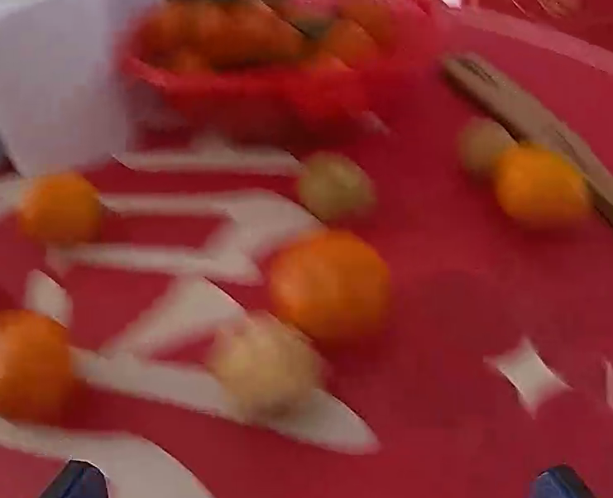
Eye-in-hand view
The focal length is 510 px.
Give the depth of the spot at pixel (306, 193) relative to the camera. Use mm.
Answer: approximately 200 mm
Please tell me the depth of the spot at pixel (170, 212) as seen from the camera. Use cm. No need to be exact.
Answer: approximately 22 cm
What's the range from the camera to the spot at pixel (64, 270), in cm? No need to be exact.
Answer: approximately 20 cm
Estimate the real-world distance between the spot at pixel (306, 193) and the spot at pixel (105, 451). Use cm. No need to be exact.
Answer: approximately 12 cm
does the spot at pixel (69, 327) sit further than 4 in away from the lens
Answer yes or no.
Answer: yes
